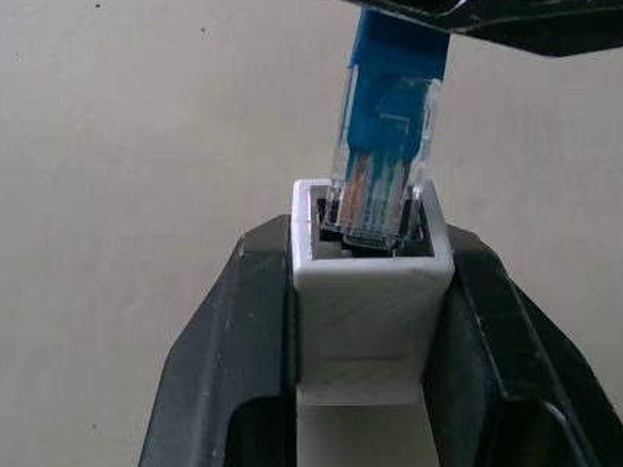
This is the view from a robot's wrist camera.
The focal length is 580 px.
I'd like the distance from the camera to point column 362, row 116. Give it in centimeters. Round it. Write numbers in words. seven centimetres
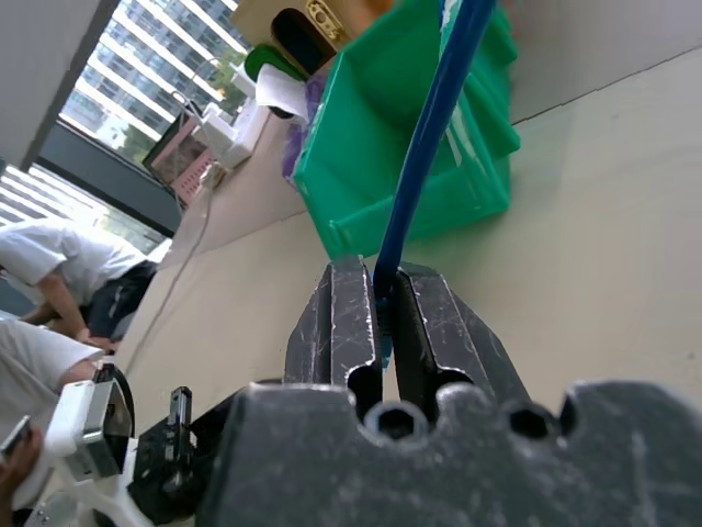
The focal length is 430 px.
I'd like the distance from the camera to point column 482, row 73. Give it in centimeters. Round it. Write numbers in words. twenty-four centimetres
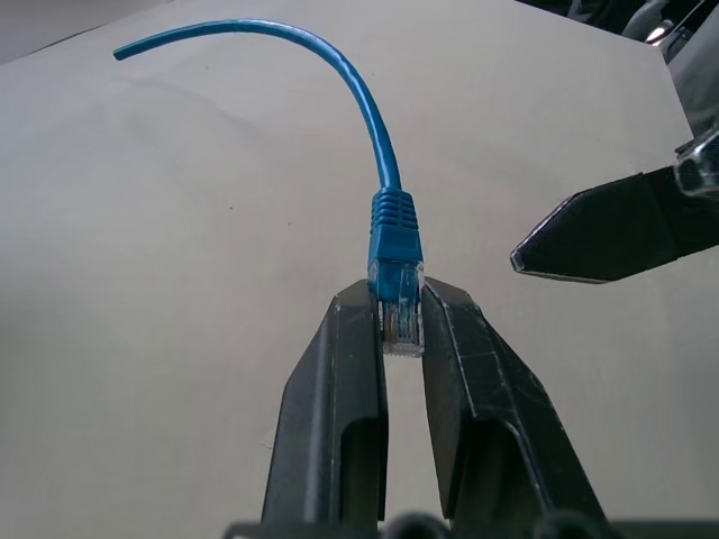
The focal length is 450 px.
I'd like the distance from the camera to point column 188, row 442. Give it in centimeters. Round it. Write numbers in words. thirteen centimetres
